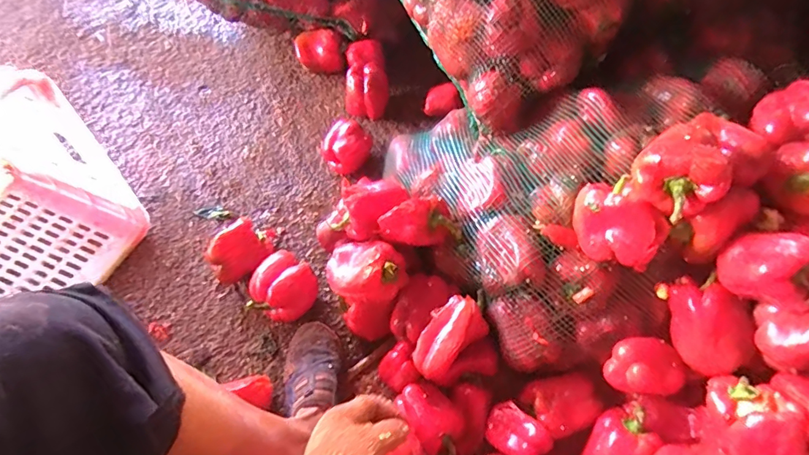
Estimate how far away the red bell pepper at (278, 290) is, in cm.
75.6
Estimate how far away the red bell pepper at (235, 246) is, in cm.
79.5
